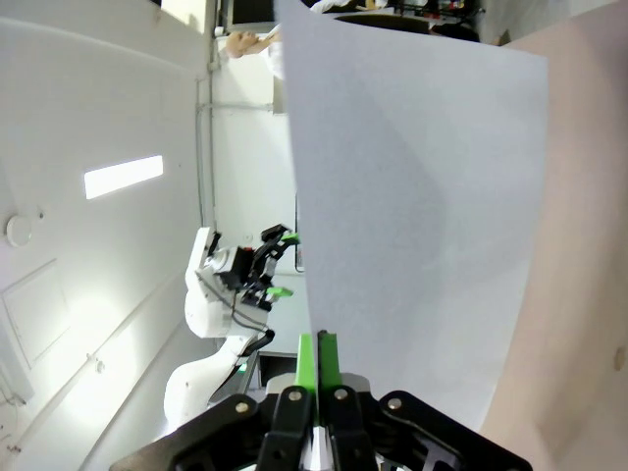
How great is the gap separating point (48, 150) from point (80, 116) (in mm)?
396

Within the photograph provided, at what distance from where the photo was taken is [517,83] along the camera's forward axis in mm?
144

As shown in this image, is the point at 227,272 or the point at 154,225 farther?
the point at 154,225

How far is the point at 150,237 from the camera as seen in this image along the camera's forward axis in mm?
3001

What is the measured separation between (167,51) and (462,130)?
140.72 inches

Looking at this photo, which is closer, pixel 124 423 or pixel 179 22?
pixel 124 423

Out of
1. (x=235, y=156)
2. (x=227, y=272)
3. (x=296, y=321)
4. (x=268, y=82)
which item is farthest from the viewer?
(x=296, y=321)

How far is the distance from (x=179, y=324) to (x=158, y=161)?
1717mm

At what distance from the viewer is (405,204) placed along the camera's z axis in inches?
5.96

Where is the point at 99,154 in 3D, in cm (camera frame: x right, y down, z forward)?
(-153.6, -65.4, 212.0)

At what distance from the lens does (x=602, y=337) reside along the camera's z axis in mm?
187

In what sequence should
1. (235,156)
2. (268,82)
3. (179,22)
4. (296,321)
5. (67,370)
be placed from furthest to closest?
(296,321), (235,156), (268,82), (179,22), (67,370)

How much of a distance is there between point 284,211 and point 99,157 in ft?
8.580

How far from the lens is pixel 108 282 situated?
2313mm

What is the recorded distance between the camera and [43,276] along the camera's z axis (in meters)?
1.603

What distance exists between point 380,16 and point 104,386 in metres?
3.050

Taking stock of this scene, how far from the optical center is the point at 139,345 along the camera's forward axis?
8.849ft

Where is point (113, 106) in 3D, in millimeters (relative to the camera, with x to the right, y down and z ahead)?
(-1523, -1052, 2202)

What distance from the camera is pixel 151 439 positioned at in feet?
8.929

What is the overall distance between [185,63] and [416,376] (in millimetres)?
4026

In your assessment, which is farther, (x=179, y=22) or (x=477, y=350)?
(x=179, y=22)

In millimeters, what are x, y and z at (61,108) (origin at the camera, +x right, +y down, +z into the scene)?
(-1547, -839, 1627)

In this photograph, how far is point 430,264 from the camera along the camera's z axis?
0.543 ft
